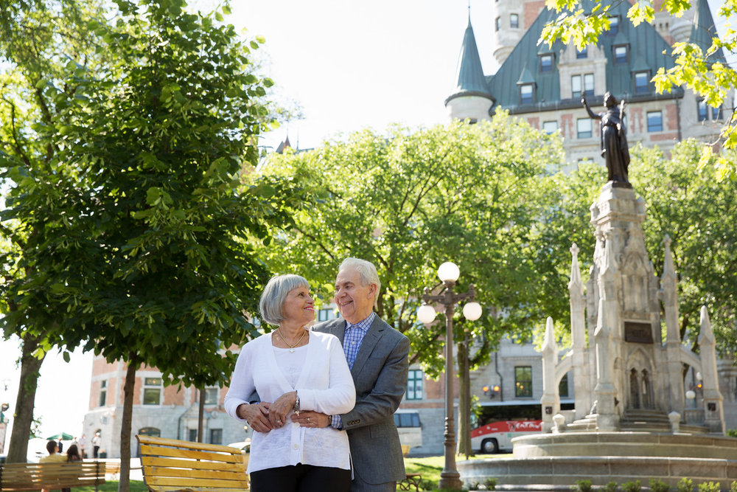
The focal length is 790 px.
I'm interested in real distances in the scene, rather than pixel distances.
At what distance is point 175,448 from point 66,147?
487cm

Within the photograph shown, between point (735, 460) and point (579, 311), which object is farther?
point (579, 311)

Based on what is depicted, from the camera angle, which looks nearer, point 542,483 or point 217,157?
point 217,157

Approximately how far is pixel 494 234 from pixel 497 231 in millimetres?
2732

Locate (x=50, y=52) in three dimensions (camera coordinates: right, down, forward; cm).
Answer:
(-643, -392, 1593)

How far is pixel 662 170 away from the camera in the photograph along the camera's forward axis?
34875 mm

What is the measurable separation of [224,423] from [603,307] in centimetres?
3954

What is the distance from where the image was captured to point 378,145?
30609 mm

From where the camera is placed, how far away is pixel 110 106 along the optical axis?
11398mm

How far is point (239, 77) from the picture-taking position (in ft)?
35.3

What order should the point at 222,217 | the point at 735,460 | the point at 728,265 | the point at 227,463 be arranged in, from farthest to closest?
the point at 728,265 > the point at 735,460 > the point at 222,217 > the point at 227,463

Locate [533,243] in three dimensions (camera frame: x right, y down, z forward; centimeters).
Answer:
(702, -9, 3359)

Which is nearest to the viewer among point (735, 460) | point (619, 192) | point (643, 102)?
point (735, 460)

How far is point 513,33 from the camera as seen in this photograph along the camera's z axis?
64.7m

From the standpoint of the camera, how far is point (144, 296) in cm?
934

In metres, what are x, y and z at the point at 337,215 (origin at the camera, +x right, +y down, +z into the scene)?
(-1.13, -1.11, 28.34)

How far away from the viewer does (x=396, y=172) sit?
29.4m

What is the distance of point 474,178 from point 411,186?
2.64 meters

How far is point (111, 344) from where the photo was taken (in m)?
9.88

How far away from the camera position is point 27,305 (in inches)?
351

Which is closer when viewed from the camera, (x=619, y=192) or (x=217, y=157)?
(x=217, y=157)

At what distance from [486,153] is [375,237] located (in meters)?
6.31

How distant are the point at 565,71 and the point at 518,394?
22.9 metres
